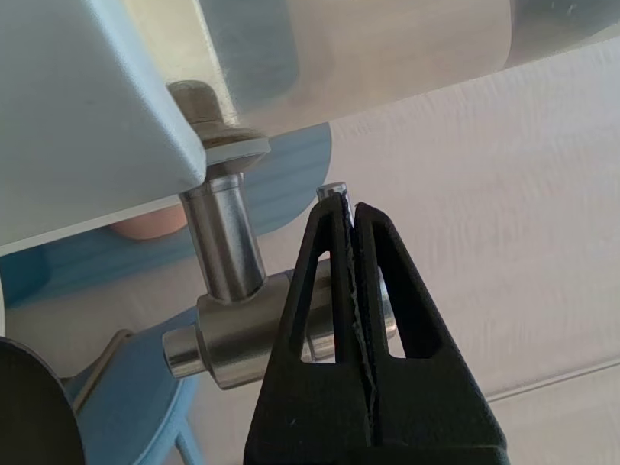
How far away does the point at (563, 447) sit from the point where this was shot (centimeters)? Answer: 128.3
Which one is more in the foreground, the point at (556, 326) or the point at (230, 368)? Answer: point at (230, 368)
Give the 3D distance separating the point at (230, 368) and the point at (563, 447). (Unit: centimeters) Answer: 143.0
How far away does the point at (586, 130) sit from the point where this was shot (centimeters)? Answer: 113.6
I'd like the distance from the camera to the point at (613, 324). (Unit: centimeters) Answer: 122.5
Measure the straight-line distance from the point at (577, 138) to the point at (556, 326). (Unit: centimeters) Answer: 45.1
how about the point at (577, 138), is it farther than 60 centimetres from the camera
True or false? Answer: true
